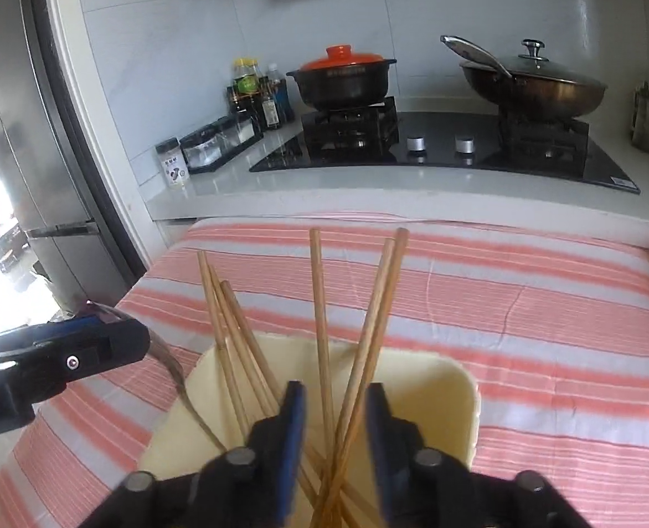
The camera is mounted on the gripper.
Of the chopsticks at (356, 362) and point (539, 272), the one with the larger depth is point (539, 272).
From the viewpoint of this photo, point (602, 320) is 0.29 m away.
The holder at (444, 412) lies at roughly 0.16 m from the camera.
The estimated distance from the chopsticks at (356, 362) to the holder at (444, 412) is 0.05 m.
Comparing point (405, 313) and point (491, 42), the more distant object is point (491, 42).
Seen from the camera, point (572, 396) lies at a depth of 0.23 m.
The distance of point (602, 320) from point (124, 284) is about 1.08 m.
